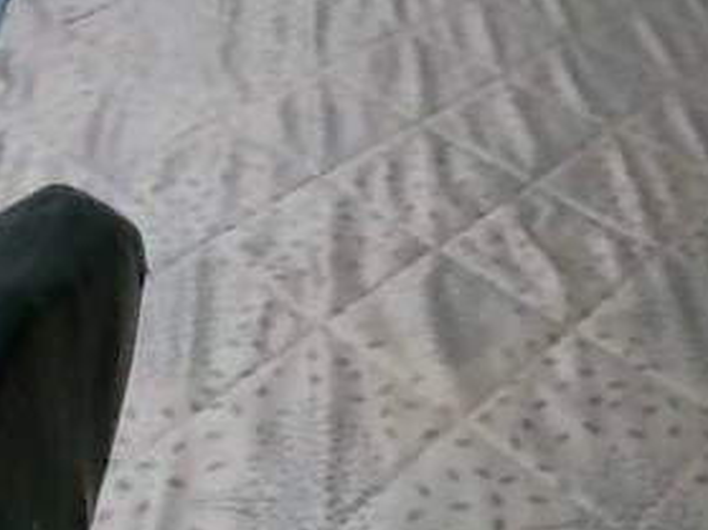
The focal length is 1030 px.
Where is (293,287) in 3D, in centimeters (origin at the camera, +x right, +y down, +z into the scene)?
(-3.4, 1.3, 60.3)

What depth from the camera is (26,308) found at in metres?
0.08

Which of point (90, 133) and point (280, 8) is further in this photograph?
point (280, 8)

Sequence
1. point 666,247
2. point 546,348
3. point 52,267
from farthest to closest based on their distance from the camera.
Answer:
point 666,247 > point 546,348 > point 52,267

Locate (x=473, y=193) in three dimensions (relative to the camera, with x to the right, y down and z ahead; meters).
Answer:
(0.079, -0.047, 0.673)

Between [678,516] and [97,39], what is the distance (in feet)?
1.79

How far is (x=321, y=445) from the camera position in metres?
0.52

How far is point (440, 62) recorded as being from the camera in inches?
31.10

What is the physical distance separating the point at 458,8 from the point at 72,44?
311mm

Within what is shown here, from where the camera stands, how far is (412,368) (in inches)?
22.06

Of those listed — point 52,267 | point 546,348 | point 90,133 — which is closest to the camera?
point 52,267

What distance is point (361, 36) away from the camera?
0.81 metres

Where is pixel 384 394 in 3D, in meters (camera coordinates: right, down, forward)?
(0.017, 0.068, 0.548)

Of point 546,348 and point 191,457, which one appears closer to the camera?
point 191,457

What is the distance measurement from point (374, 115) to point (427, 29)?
131mm

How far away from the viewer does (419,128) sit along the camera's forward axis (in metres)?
0.73

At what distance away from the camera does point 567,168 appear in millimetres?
699

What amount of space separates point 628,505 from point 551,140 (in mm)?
300

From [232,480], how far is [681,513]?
217mm

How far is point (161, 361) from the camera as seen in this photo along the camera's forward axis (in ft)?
1.84

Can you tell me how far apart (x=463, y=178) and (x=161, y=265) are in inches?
8.13

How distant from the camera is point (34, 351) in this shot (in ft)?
0.25

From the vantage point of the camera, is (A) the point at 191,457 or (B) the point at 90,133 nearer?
(A) the point at 191,457
